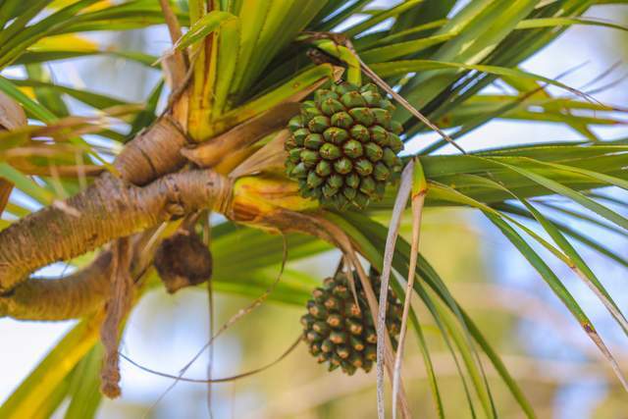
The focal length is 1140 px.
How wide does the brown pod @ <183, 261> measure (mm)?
92 millimeters.
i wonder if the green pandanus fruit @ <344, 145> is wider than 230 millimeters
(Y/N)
N.
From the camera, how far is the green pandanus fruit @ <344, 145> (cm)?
148.9 centimeters.
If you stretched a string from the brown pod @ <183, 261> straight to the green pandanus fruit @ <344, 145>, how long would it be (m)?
0.393 meters.
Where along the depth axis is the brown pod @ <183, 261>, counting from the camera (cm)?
175.2 centimeters.
